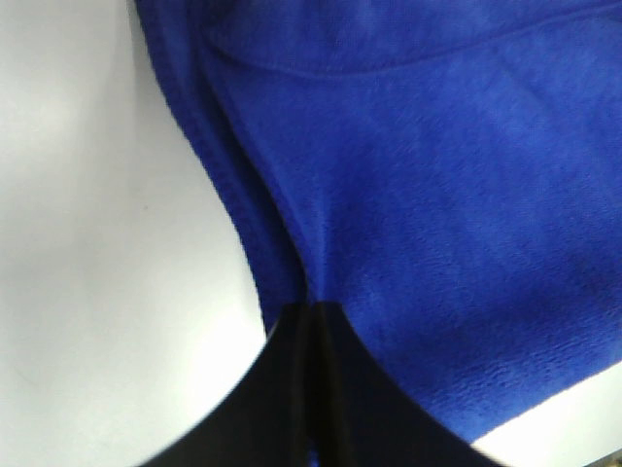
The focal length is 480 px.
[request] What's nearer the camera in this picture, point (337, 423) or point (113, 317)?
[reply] point (337, 423)
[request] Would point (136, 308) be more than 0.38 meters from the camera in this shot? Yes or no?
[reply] no
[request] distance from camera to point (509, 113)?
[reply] 0.188 meters
